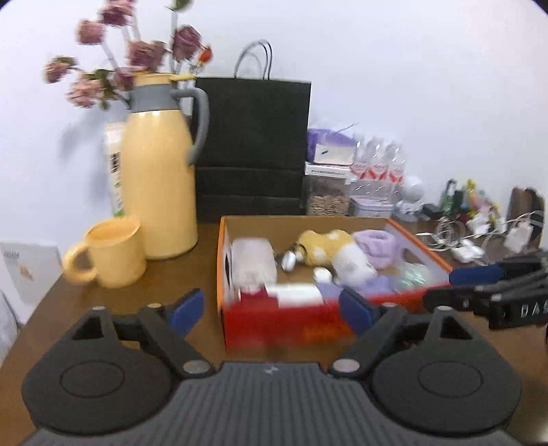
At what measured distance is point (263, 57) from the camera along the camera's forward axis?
0.524 metres

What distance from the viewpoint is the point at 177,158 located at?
0.371 meters

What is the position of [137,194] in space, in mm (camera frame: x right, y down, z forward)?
(-215, -57, 365)

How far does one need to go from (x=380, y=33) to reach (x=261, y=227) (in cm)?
62.8

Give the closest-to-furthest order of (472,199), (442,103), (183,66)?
(183,66) → (442,103) → (472,199)

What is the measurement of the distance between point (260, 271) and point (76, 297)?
0.948 feet

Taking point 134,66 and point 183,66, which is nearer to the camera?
point 134,66

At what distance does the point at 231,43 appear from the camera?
1.635 ft

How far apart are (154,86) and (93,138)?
0.382 metres

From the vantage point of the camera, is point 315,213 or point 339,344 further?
point 315,213

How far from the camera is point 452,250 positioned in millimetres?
502

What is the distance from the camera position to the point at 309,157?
0.527m

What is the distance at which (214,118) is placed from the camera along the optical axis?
49.0cm

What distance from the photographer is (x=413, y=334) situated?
3.17 inches

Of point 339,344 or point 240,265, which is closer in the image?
point 339,344

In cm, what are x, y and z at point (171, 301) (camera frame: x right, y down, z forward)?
(-13.9, 9.8, 32.4)

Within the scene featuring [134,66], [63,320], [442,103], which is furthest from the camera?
[442,103]

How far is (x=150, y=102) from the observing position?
0.332 metres

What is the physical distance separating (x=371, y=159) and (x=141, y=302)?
629 mm

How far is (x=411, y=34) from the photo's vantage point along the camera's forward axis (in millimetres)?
504

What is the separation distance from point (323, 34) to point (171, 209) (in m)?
0.563

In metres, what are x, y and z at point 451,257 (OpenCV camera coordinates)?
(0.416, 0.064, 0.490)

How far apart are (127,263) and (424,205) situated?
80.2 centimetres
